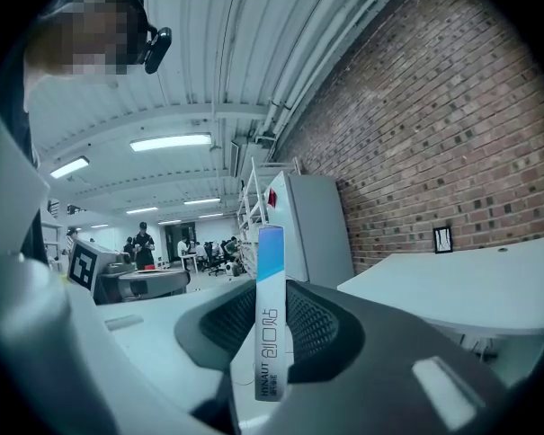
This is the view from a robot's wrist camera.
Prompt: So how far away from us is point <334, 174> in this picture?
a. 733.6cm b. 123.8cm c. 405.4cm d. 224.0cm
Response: b. 123.8cm

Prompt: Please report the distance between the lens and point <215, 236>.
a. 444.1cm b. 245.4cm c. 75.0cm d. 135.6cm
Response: a. 444.1cm

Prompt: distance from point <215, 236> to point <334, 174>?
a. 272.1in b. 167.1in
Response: b. 167.1in

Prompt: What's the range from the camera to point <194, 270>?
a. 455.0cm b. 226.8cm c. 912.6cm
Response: a. 455.0cm

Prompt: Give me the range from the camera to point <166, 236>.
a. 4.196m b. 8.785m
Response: a. 4.196m

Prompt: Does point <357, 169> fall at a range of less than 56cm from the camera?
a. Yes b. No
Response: b. No

